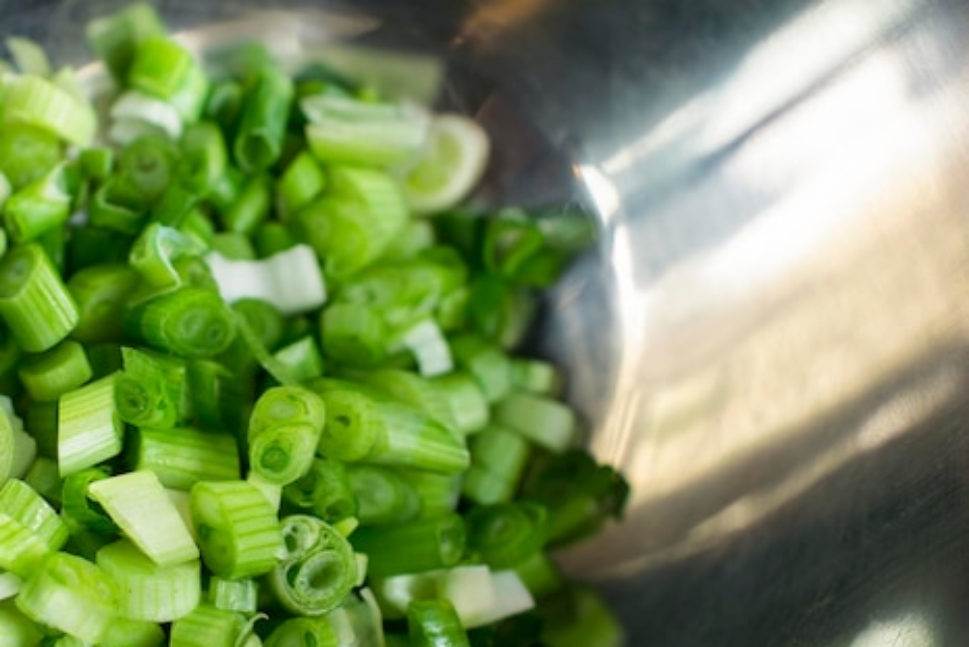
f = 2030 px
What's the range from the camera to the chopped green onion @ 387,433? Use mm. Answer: 207 millimetres
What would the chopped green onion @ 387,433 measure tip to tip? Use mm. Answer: 15 millimetres
